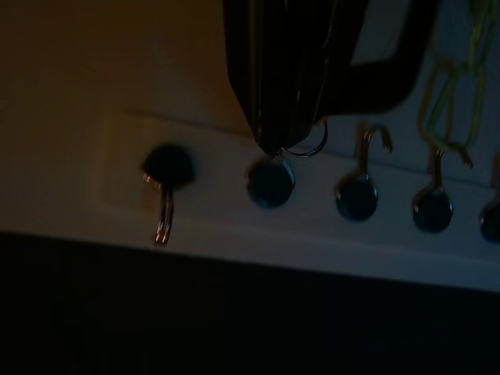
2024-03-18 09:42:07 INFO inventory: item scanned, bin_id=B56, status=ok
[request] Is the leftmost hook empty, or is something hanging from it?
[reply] It's empty
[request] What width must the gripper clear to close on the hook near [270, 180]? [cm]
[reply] 2 cm
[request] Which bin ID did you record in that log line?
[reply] B56
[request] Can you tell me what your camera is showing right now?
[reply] It's a dim, slightly blurry view of a row of metal hooks with dark round bases on a pale strip, with a dark object at the top and a yellow-green chain on the right.
